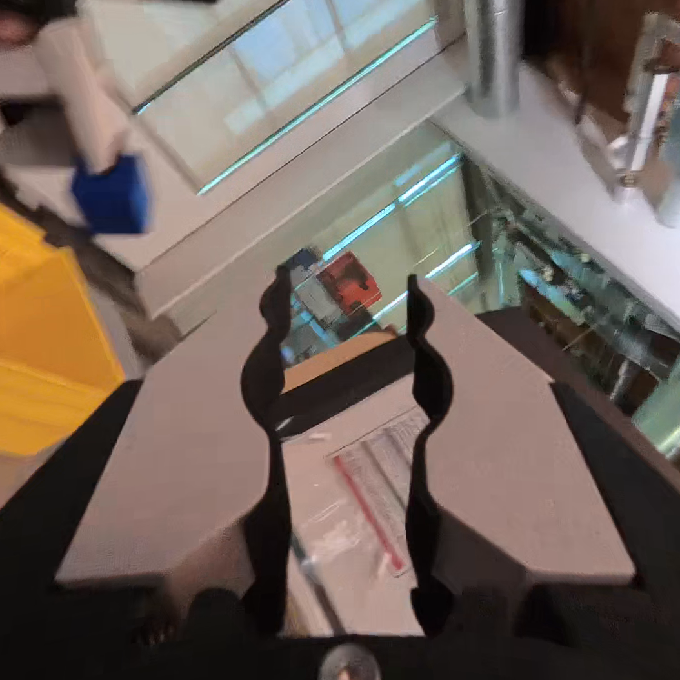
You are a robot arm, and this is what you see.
1. Guess how far pixel (533, 97) is from the lens.
about 3.43 metres
2. Looking at this photo, what's the depth of pixel (157, 328)?
about 3.49 metres
3. Depth of pixel (27, 179) from the viewer?
about 2.87 metres
4. Seen from the camera, which is farther off, pixel (281, 175) or pixel (640, 270)?
pixel (281, 175)
5. Who's farther from the camera here, pixel (195, 170) or pixel (483, 488)?
pixel (195, 170)
6. Any idea how far pixel (157, 328) is from pixel (640, 270)?
about 2.95 metres
